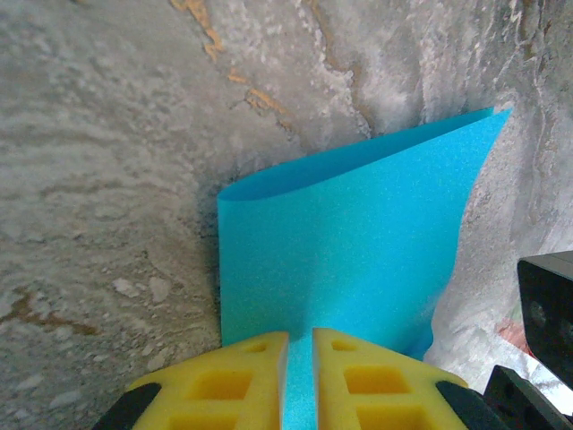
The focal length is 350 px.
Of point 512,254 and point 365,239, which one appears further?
point 512,254

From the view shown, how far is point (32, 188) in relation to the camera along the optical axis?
44mm

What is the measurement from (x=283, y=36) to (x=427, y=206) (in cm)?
7.2

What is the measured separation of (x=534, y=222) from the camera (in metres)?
0.194

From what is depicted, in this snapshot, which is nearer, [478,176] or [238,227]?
[238,227]

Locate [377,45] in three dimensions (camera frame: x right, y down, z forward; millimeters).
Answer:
(17, -34, 69)

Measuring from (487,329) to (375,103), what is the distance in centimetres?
21.9

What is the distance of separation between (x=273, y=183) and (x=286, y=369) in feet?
0.167

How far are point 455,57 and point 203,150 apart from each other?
6.9 centimetres

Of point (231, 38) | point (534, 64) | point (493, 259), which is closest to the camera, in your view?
point (231, 38)

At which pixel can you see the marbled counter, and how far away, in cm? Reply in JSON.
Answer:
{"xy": [98, 179], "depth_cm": 4.8}

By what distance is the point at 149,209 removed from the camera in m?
0.055

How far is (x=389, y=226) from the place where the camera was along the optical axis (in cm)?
9.9

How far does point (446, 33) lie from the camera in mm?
81

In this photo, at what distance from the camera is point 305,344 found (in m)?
0.099

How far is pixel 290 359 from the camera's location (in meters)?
0.097

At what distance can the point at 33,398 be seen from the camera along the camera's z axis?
5.6 cm

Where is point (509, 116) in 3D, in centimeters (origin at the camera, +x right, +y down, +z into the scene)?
(7.5, -3.4, 11.9)
